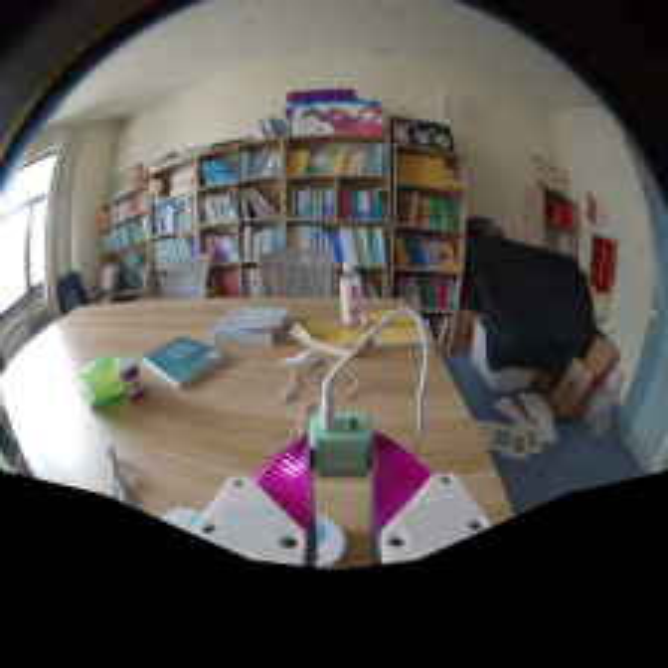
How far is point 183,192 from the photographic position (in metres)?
1.844

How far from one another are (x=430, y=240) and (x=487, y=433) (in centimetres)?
153.8

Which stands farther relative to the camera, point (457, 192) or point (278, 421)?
point (457, 192)

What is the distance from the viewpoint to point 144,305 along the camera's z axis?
1.185 meters

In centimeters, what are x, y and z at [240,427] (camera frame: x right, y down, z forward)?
(-17.7, 17.7, 44.5)

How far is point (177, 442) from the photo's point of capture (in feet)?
1.274

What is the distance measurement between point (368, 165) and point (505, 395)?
203.5cm

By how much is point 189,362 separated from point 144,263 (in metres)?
2.393

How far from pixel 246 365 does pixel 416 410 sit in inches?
16.96

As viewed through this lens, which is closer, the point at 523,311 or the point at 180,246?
the point at 523,311

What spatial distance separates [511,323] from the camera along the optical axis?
1464 millimetres

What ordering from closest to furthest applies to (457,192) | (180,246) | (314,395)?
(314,395) < (457,192) < (180,246)

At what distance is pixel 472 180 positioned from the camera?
1.754 meters

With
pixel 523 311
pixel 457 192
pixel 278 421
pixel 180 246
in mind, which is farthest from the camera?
pixel 180 246

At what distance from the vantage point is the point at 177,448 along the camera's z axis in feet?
1.231

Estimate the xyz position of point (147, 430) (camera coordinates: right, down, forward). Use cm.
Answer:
(-38.1, 19.9, 39.9)

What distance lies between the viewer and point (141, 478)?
0.960 ft

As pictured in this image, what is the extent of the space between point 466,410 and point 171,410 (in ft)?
2.072

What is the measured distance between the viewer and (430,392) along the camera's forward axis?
54.3cm

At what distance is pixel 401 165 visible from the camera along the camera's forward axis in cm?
170.1

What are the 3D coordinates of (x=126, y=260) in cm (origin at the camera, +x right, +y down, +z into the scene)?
(-231.9, -81.0, 210.8)

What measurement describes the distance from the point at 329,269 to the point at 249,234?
87.3 centimetres

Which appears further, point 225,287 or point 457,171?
point 225,287
